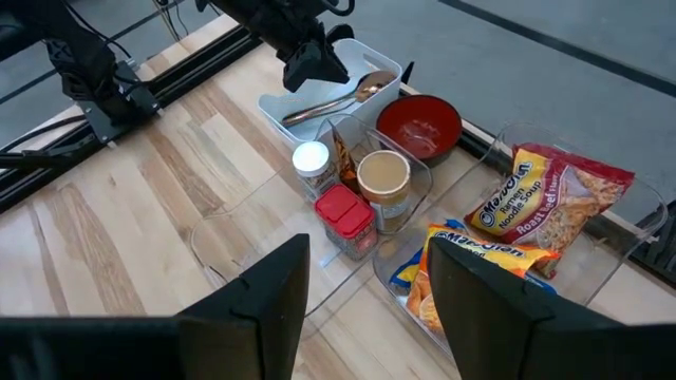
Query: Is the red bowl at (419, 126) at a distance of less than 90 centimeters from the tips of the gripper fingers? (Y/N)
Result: Y
